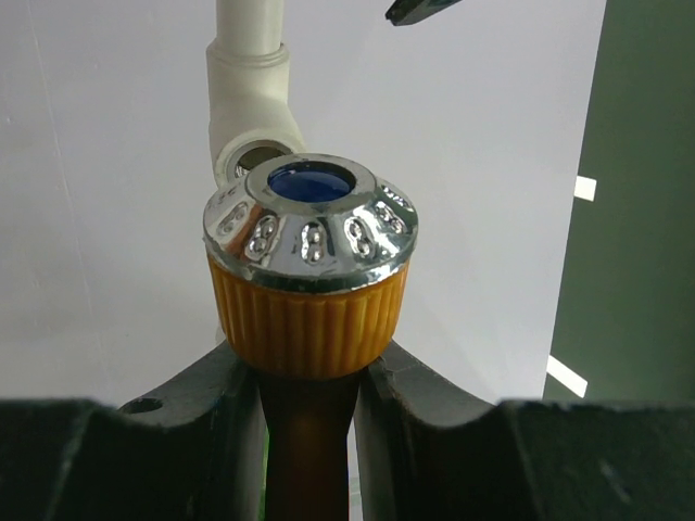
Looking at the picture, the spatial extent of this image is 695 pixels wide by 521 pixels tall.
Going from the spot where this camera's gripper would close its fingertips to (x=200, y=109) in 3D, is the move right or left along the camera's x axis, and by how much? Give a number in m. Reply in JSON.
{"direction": "left", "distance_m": 0.148}

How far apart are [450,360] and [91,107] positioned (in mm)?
598

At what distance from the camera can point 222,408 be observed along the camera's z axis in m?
0.070

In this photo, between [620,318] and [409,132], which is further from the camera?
[620,318]

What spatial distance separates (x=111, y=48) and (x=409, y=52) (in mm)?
331

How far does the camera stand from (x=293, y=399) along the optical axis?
0.327 feet

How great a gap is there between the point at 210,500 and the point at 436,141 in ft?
1.960

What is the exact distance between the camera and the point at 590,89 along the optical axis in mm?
684

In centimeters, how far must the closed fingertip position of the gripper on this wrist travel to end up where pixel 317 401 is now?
5.1

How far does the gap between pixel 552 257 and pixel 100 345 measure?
0.662 meters

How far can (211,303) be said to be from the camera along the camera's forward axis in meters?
0.571

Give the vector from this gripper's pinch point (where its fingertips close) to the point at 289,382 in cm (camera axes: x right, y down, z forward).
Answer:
(0.0, 0.8, -5.2)

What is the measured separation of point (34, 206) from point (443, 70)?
495 mm

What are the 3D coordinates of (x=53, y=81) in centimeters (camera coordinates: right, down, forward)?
(-29.0, -17.7, 44.2)

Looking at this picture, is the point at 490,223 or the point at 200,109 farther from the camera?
the point at 490,223

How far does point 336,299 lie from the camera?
0.273 ft

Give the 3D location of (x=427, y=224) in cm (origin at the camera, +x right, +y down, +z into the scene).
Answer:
(10.8, -5.0, 65.0)

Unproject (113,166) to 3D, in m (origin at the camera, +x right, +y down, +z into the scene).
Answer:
(-0.250, -0.100, 0.484)

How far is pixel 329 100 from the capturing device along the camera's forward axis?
0.546 m

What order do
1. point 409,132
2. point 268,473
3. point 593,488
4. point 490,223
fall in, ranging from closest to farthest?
point 593,488 < point 268,473 < point 409,132 < point 490,223

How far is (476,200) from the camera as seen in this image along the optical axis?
2.190 feet

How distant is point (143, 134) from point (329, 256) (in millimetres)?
477

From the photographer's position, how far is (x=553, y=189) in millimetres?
715

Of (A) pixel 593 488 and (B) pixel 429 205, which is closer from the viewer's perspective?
(A) pixel 593 488

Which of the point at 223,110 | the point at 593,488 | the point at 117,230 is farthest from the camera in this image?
the point at 117,230

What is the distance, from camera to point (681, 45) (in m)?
0.805

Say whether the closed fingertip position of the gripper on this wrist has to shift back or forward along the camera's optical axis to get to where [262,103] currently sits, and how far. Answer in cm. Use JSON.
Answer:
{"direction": "forward", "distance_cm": 4.2}
